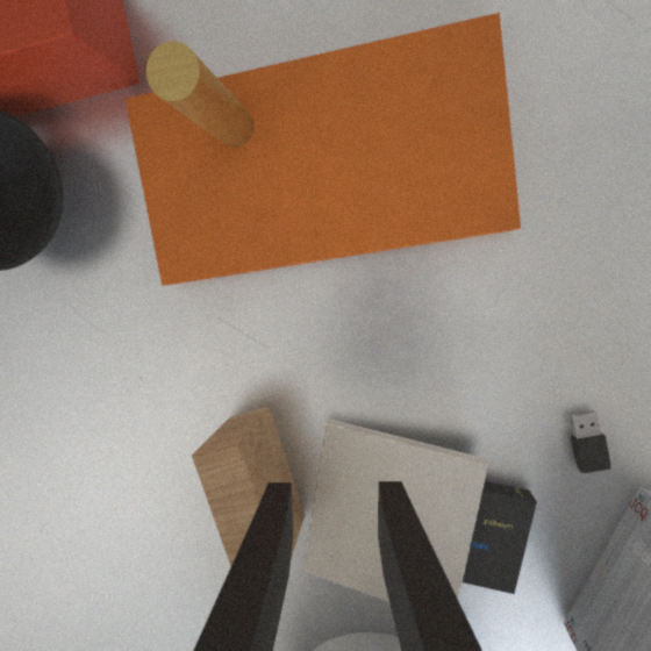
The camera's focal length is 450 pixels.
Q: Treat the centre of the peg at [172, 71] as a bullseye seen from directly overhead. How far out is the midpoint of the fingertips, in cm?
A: 15
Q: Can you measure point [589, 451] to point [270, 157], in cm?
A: 22
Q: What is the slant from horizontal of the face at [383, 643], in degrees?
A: 71
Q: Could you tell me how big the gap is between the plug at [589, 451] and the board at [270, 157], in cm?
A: 10
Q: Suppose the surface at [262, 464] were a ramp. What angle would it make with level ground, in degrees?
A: 90
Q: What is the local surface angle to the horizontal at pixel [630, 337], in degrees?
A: 0
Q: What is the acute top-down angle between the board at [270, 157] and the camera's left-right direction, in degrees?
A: 9
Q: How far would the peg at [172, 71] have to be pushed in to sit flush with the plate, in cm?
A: 7
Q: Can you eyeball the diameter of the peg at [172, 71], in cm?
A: 2
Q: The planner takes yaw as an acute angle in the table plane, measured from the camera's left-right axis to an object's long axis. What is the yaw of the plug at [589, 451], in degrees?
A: 76
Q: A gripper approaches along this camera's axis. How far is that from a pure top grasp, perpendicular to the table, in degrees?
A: 11
